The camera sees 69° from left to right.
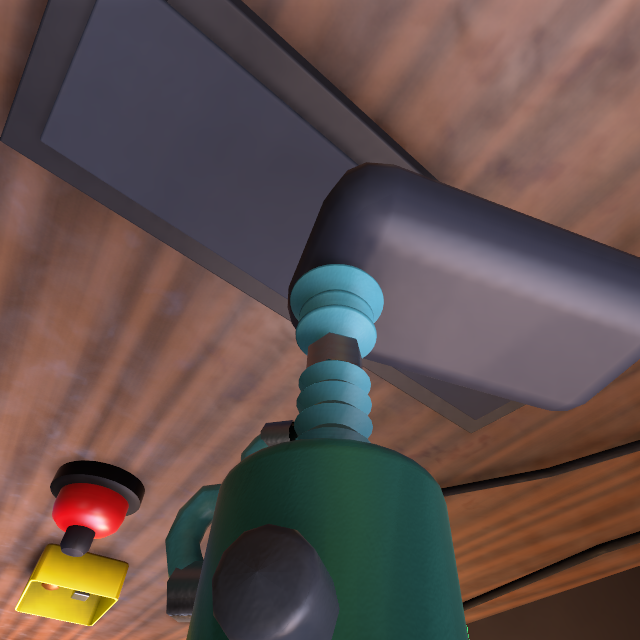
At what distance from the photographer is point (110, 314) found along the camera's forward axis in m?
0.396

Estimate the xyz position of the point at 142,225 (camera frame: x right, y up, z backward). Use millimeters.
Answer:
(-119, 64, -315)

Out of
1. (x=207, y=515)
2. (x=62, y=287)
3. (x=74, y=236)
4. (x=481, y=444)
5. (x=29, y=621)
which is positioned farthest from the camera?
(x=29, y=621)

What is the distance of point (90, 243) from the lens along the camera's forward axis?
0.349m

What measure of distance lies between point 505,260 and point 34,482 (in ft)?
2.200

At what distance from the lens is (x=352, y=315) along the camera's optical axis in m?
0.109

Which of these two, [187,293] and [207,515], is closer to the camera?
[207,515]

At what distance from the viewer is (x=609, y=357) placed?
0.135 meters

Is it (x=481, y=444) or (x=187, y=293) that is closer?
(x=187, y=293)

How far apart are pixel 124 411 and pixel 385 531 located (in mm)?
480

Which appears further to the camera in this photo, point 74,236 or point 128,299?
point 128,299

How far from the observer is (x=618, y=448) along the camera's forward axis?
0.468 metres

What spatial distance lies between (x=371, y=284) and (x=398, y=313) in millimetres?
14

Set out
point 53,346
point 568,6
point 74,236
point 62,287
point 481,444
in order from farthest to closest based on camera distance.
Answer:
1. point 481,444
2. point 53,346
3. point 62,287
4. point 74,236
5. point 568,6

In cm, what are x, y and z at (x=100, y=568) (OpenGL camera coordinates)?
(-34.3, -38.8, -73.2)

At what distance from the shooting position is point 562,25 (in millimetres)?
243

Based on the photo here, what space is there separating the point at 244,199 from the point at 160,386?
0.791 feet

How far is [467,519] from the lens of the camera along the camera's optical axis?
0.609 metres

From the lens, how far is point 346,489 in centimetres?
6.5

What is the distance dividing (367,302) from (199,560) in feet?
0.225

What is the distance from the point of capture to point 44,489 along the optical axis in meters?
0.610

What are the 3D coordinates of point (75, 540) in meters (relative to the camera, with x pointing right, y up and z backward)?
(-0.274, -0.247, -0.525)

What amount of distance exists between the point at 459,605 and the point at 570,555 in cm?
75.1
